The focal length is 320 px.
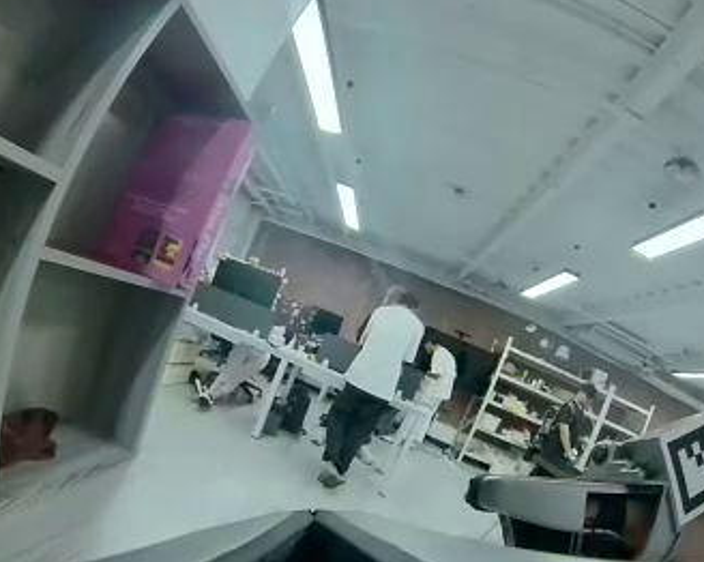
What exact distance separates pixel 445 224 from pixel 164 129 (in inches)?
163.75

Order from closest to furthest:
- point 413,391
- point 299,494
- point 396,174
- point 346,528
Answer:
1. point 346,528
2. point 299,494
3. point 413,391
4. point 396,174

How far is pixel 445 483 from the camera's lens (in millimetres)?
3302

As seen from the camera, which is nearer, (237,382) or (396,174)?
(237,382)

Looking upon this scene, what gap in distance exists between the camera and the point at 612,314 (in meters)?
4.380

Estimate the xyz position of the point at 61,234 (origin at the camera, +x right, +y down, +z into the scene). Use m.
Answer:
(-0.370, -0.076, 0.330)

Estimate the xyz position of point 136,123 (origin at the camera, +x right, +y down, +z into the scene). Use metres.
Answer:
(-0.299, -0.239, 0.397)

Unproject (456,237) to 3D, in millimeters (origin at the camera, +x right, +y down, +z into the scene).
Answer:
(1439, -629, 4483)

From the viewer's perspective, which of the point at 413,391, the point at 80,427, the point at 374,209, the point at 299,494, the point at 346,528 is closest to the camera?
the point at 346,528

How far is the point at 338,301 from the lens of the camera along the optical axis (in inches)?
205.54

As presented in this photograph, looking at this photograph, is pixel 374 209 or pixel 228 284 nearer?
pixel 228 284

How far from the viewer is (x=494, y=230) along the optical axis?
3.937 metres

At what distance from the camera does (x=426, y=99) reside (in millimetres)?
2446

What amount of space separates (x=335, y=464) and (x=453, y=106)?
285.0 centimetres

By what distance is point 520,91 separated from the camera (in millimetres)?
2024

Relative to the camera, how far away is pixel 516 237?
3847 mm

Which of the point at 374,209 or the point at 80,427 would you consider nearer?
the point at 80,427

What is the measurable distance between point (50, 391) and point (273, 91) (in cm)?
319.7

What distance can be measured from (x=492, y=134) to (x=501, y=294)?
3450 mm

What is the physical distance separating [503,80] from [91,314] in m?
2.555

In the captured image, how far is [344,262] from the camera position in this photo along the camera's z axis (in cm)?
539.9

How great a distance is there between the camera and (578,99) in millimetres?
1853

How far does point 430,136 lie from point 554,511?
3110 millimetres
